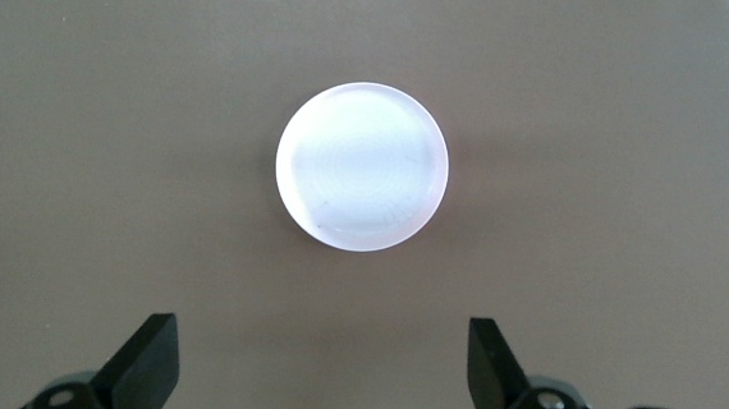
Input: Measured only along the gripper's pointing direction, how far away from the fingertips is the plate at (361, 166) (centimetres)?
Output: approximately 38.1 cm
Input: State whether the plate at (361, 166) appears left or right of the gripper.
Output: right
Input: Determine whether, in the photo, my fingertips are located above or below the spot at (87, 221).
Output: below
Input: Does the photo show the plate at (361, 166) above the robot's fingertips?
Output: yes
